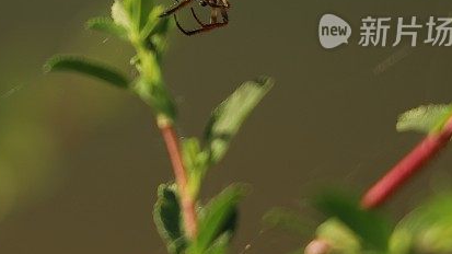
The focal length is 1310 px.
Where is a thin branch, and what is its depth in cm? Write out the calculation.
Location: (180, 176)
Edges: (164, 117), (195, 237)
Size in pixels = sqrt((195 - 164)**2 + (237 - 117)**2) = 124 px
Physical size ~ 1.7 cm
Distance = focal length * physical size / size in pixels = 1310 * 1.7 / 124 = 18.0 cm
